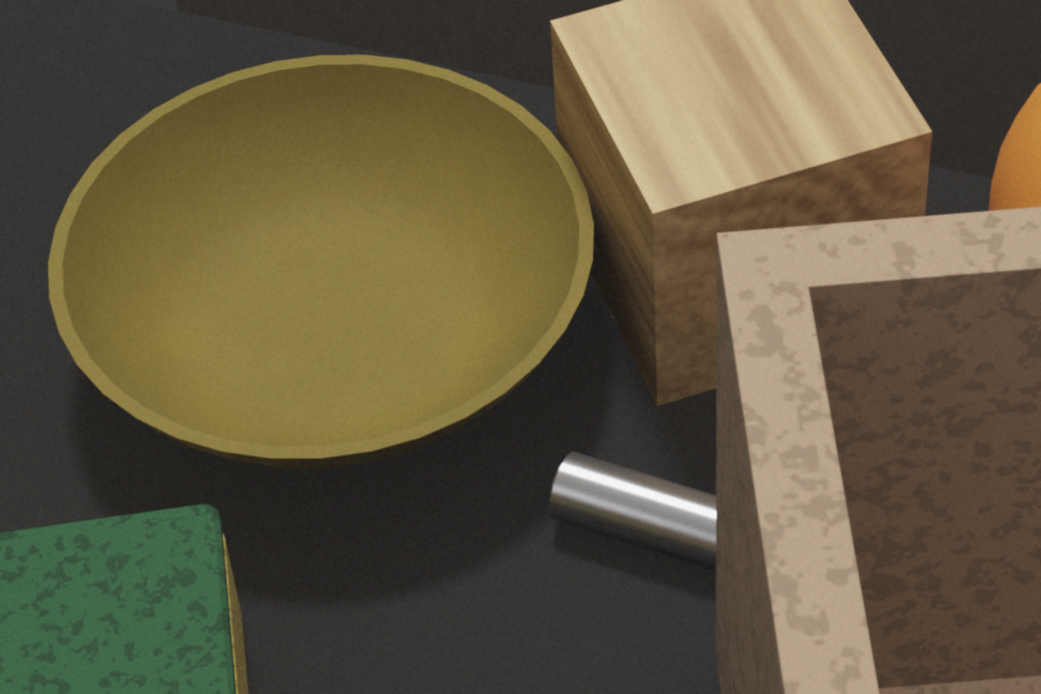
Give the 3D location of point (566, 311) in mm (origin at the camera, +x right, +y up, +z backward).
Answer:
(9, 7, -558)

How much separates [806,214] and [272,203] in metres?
0.13

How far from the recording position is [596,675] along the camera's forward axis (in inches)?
21.08

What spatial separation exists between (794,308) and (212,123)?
21.0 centimetres

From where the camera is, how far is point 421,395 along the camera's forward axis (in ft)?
1.90

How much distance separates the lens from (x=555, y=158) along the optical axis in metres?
0.59

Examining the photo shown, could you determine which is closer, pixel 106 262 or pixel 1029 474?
pixel 1029 474

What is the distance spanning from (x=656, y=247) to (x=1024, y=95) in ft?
1.47

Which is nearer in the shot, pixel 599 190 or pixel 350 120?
pixel 599 190

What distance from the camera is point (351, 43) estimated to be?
3.459 feet

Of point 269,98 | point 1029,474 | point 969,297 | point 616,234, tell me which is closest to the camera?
point 969,297

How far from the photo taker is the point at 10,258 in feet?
2.02

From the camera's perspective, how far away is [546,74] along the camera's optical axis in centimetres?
103.1

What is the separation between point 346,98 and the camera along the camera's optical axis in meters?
0.61

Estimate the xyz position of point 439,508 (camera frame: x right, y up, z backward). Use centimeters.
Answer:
(-1.6, -3.3, -56.4)

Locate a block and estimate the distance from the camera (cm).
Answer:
(722, 150), 54.4 cm

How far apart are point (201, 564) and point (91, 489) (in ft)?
0.21

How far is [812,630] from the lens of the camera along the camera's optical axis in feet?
1.30
